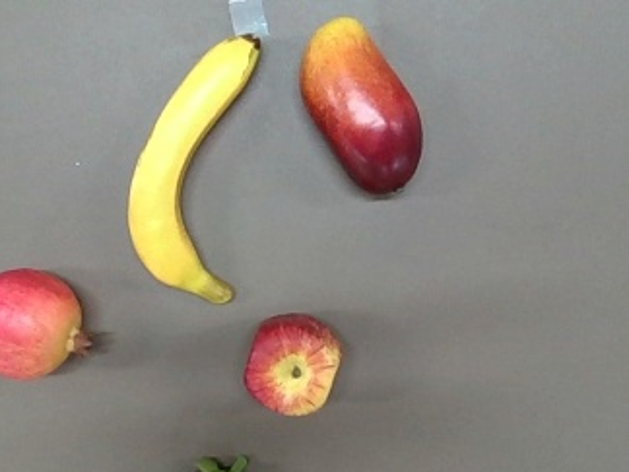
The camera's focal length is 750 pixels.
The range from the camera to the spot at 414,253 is 557 mm.
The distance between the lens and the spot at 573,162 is 553 mm.
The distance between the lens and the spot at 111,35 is 532 mm.
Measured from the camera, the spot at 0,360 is 493 mm away.
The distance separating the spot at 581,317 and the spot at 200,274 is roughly 282 mm.
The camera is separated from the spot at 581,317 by 566 mm.
